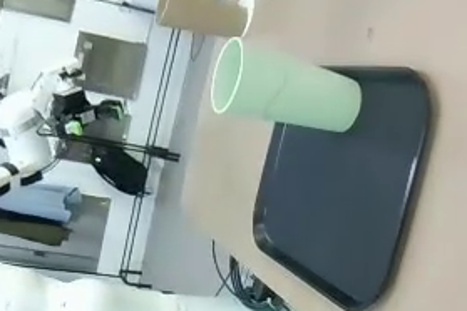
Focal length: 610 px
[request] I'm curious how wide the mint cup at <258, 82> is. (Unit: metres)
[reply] 0.073
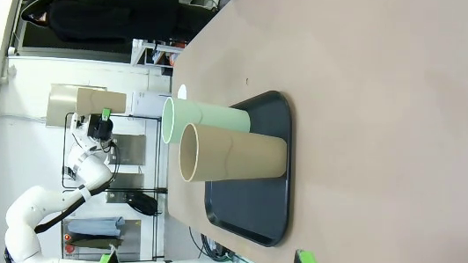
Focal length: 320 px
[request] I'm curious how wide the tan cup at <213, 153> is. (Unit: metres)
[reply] 0.069
